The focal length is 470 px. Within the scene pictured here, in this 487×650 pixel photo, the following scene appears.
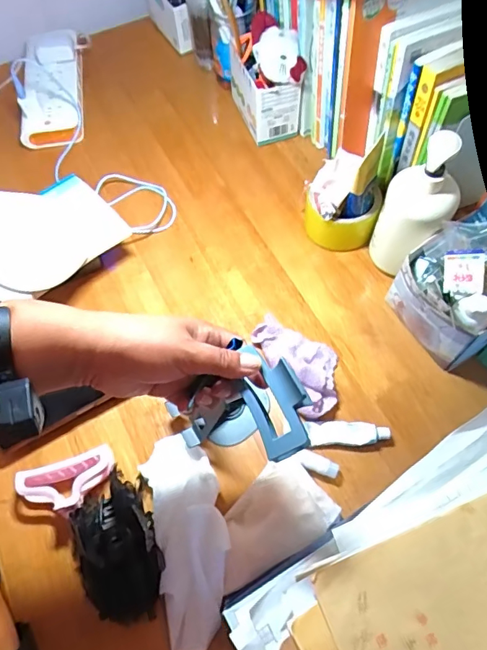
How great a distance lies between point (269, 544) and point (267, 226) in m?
0.387

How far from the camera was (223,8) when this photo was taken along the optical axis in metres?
0.619

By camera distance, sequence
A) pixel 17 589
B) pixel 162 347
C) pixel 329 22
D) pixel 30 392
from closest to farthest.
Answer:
pixel 30 392, pixel 162 347, pixel 17 589, pixel 329 22

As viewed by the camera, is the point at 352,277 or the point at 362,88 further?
the point at 352,277

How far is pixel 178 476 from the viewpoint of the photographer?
471mm

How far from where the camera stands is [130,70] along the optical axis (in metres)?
0.741

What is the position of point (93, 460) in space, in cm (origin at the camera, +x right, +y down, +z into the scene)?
(-15.5, 13.9, 48.6)

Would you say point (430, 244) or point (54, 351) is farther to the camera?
point (430, 244)

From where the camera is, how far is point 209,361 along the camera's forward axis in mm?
330

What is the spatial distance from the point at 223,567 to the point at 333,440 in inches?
6.54

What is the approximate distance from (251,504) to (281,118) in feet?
1.637

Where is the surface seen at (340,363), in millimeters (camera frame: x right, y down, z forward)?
(111, 44, 540)

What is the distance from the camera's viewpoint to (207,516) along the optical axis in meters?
0.435

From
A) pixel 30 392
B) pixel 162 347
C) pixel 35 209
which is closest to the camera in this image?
pixel 30 392

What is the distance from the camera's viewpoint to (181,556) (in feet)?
1.427

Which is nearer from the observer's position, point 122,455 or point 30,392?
point 30,392

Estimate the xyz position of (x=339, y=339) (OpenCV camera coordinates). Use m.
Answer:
(0.113, 0.017, 0.557)

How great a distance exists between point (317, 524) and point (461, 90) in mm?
428

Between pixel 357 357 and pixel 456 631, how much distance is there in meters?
0.278

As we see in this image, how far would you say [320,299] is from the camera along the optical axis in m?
0.580

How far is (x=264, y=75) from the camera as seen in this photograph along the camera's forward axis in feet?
1.926

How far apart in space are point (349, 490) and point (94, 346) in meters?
0.311

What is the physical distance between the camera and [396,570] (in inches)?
13.83
